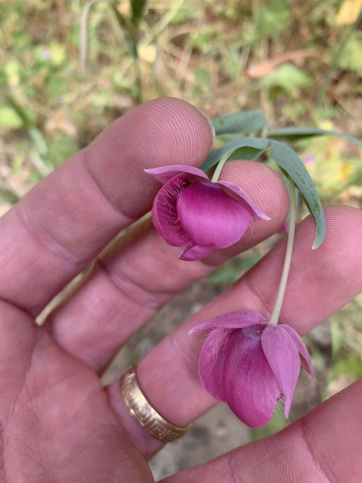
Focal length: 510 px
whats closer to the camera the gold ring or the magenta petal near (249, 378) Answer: The magenta petal
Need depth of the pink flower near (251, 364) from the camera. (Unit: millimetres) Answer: ~106 mm
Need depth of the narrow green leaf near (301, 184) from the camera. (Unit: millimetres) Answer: ~114 mm
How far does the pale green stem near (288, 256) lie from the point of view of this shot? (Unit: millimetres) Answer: ~120 mm
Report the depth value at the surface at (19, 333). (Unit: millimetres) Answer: ~138 mm
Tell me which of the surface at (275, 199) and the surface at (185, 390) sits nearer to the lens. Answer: The surface at (275, 199)
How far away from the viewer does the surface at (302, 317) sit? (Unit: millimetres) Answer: ~132 mm
